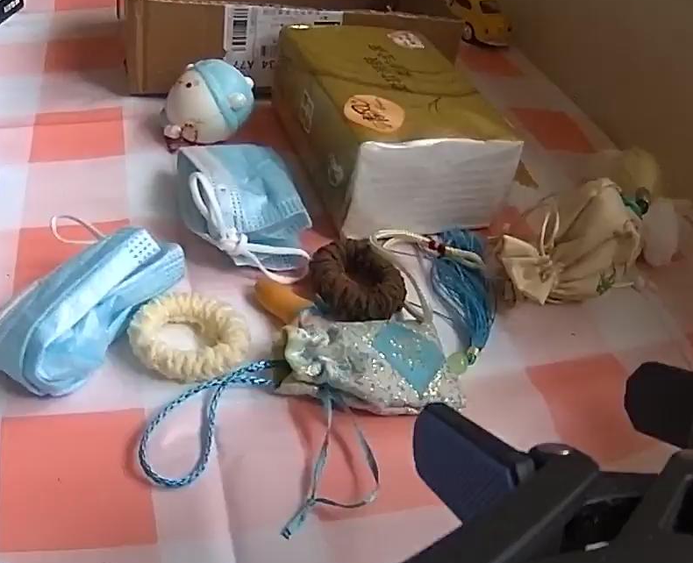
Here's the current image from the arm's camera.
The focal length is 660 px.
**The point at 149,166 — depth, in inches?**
It's 13.4 inches away.

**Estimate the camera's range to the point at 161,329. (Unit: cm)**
I'd say 26.0 centimetres.

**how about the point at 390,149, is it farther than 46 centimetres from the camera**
No.

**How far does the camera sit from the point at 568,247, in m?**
Roughly 0.298 metres.

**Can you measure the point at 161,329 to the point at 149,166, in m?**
Just about 0.121 metres.

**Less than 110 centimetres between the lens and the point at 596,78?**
Yes.

